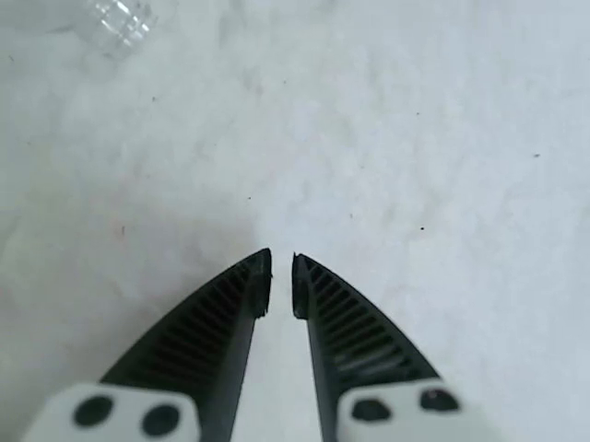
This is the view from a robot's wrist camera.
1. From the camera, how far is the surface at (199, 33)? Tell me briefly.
The camera is 17.3 cm from the surface at (199, 33).
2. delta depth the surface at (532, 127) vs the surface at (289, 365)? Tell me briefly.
About 4.6 cm.
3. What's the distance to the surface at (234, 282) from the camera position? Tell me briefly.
I'd say 12.2 cm.
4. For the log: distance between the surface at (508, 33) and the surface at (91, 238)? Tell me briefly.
Looks like 22.3 cm.
